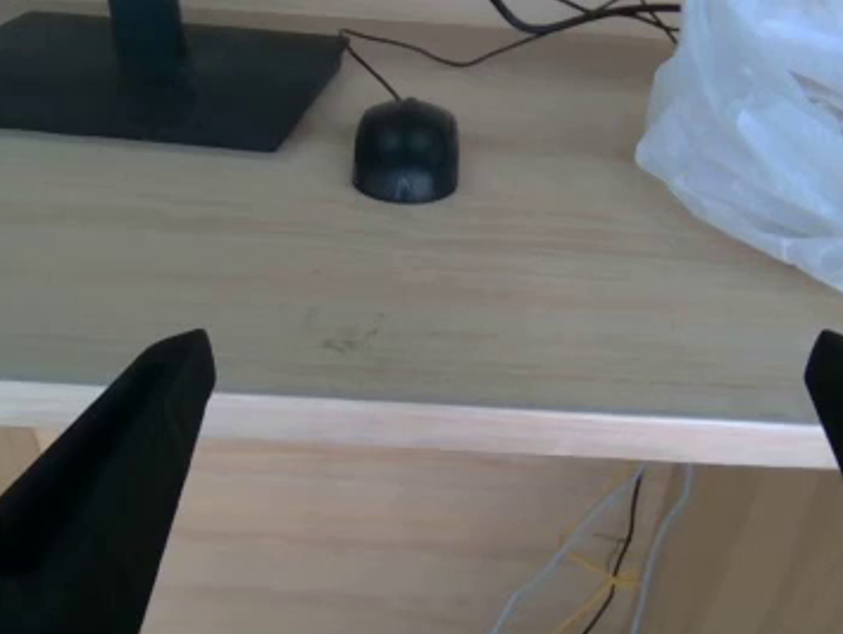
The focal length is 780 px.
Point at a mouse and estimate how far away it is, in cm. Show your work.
Location: (408, 129)
Opposite edges: (355, 148), (457, 154)
Apparent span = √((457 - 355)² + (154 - 148)²) = 102 px
Real span ≈ 4.6 cm
Depth = focal length × real span / apparent span = 780 × 4.6 / 102 = 35.2 cm
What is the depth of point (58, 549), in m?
0.084
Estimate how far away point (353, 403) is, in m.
0.236
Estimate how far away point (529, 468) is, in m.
0.844
